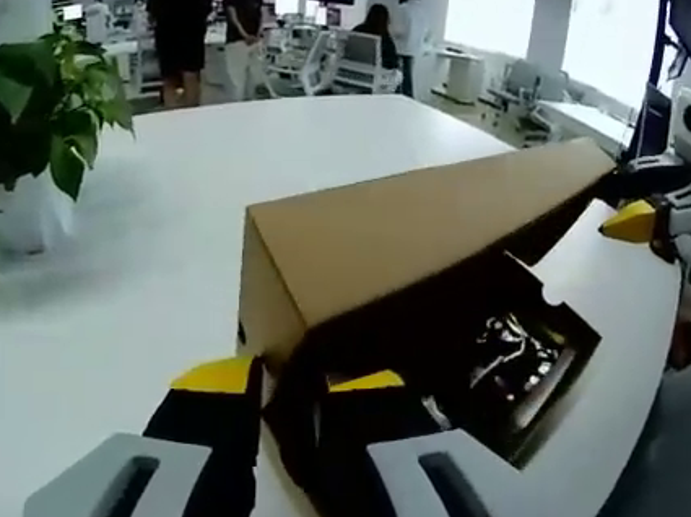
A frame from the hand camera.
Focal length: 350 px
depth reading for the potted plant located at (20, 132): 225 millimetres
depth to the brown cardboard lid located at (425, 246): 101 millimetres
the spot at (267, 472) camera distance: 237 millimetres
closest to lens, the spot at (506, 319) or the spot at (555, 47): the spot at (506, 319)
